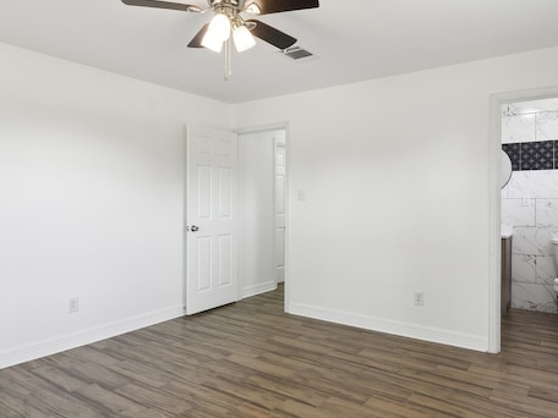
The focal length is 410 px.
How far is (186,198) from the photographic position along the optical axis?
4.43 metres

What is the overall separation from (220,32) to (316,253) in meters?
2.70

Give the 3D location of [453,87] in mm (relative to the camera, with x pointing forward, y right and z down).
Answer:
(3422, 1494, -1041)

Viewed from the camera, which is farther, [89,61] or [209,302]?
[209,302]

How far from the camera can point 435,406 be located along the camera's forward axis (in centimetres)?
242

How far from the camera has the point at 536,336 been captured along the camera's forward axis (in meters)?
3.59

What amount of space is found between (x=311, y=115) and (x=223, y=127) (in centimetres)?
117

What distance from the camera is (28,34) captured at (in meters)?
2.98

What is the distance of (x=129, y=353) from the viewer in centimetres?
340

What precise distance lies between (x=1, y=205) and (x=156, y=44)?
5.42ft

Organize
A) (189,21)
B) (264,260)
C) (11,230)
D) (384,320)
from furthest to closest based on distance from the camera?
(264,260)
(384,320)
(11,230)
(189,21)

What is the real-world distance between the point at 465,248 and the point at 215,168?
2.75 m

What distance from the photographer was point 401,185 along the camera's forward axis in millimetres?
3715

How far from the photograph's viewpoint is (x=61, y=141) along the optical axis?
11.5 feet

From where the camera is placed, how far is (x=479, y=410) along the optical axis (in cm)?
236

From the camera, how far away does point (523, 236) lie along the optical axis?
4538 mm

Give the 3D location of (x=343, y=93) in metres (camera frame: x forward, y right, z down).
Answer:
(4.09, 0.65, -1.16)

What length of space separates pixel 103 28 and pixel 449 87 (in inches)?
107

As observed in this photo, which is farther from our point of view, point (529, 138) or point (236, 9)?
point (529, 138)

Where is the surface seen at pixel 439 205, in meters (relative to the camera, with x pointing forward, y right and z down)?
(3.51, 1.41, -0.03)

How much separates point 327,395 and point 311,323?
155 centimetres

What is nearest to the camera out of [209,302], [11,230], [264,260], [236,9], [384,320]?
[236,9]

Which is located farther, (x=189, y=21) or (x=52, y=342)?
(x=52, y=342)
